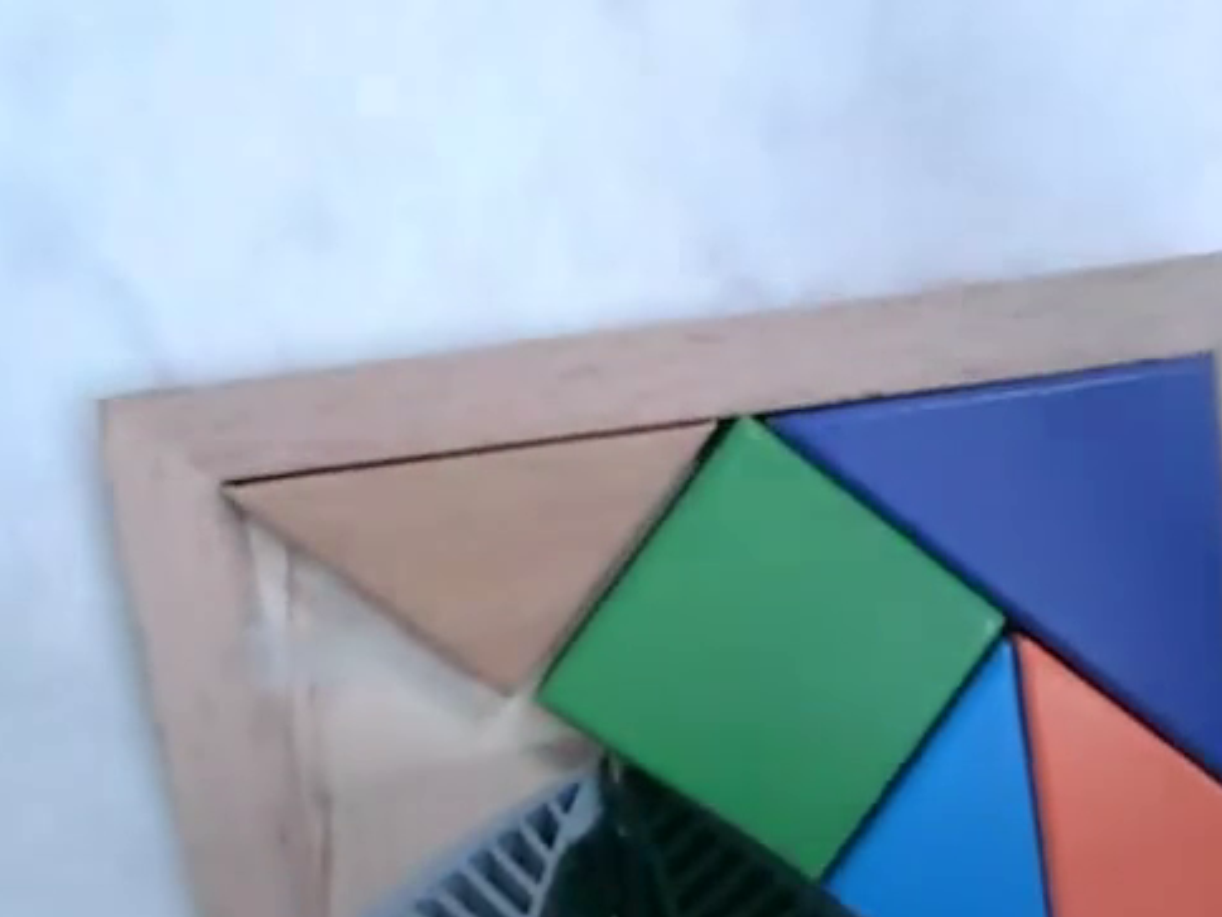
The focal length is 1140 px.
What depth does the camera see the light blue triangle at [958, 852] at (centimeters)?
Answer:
12 cm
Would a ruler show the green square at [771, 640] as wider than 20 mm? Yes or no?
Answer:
Yes
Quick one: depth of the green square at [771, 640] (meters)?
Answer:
0.12 m
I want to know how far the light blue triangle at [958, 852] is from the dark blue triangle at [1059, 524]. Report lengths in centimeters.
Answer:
4 cm
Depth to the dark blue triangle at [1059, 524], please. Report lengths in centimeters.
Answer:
12 cm
